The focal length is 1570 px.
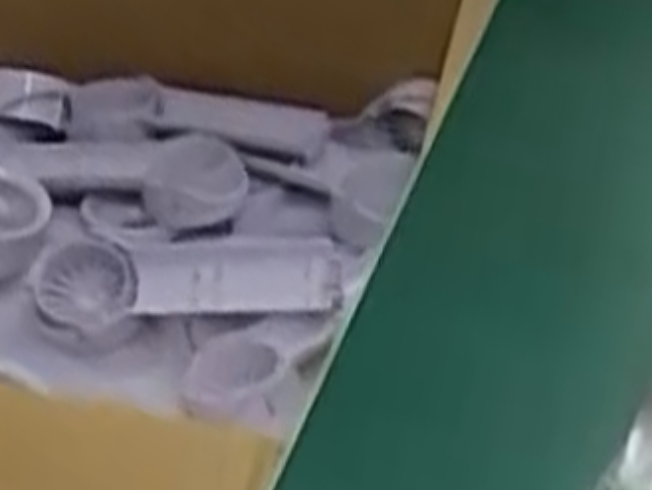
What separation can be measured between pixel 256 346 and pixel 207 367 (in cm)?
3.7

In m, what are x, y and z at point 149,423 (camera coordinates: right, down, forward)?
(-0.060, 0.061, 0.533)

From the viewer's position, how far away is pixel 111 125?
96.6cm

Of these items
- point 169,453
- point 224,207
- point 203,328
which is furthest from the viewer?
point 224,207

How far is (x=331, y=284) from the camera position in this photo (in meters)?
0.85

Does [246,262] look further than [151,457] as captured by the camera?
Yes

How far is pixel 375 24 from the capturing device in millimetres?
855

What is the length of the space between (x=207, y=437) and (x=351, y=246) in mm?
393

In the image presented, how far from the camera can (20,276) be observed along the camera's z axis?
2.991ft

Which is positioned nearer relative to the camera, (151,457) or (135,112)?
(151,457)

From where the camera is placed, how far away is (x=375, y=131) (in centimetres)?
94.6

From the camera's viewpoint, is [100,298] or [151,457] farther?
[100,298]

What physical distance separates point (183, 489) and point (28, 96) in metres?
0.51

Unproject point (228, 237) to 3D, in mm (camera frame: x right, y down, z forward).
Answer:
(-57, -5, 924)

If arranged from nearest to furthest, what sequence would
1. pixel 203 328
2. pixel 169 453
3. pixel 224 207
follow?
pixel 169 453
pixel 203 328
pixel 224 207

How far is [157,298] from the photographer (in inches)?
33.52

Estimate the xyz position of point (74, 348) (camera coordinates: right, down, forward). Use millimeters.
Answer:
(-140, 57, 869)

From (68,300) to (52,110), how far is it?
0.479 feet

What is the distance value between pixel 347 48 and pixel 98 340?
21.6 centimetres

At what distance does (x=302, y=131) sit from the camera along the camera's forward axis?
3.078 ft

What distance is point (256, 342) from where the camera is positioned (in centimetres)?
84.3

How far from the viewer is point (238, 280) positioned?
86.3cm

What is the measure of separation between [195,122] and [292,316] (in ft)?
0.54
